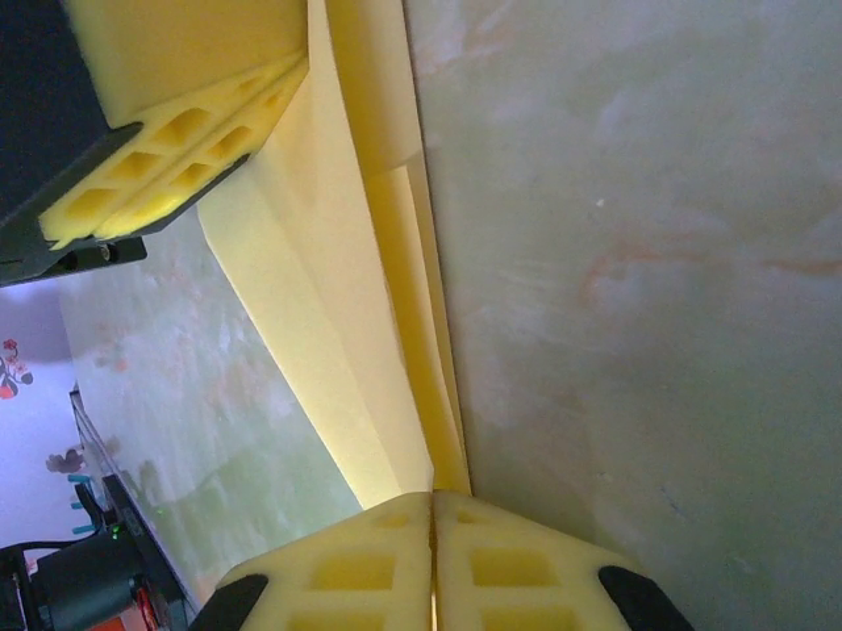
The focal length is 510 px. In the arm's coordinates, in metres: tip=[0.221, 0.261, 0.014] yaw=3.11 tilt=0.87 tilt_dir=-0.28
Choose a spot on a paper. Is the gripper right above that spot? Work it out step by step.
Paper: at (349, 316)
Where the gripper would land: (453, 506)
Gap right in the image: about -0.025 m
Gap up in the image: about 0.033 m
Image right, in the arm's axes = (cos(yaw), sin(yaw)) = (cos(3.11), sin(3.11)) = (-1.000, 0.032)
Image up, in the arm's axes = (-sin(yaw), cos(yaw)) = (-0.032, -1.000)
Move = gap right * image right + gap up * image up = -0.025 * (-1.000, 0.032) + 0.033 * (-0.032, -1.000) = (0.024, -0.034) m
New position = tip + move = (0.221, 0.261) + (0.024, -0.034) = (0.245, 0.227) m
Distance to move = sqrt(0.024^2 + (-0.034)^2) = 0.042 m
Lined up (within 0.02 m)? 0.042 >= 0.02, so no
